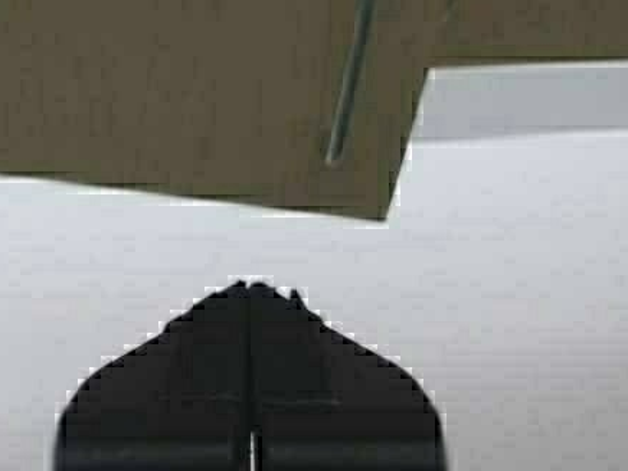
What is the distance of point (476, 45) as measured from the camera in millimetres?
608

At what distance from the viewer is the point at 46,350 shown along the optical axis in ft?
2.46

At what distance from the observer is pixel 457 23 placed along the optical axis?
0.60 metres

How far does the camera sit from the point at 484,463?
73.5cm

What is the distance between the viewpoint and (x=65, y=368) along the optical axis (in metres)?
0.74

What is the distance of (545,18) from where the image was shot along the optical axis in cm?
62.0

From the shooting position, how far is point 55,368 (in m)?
0.74
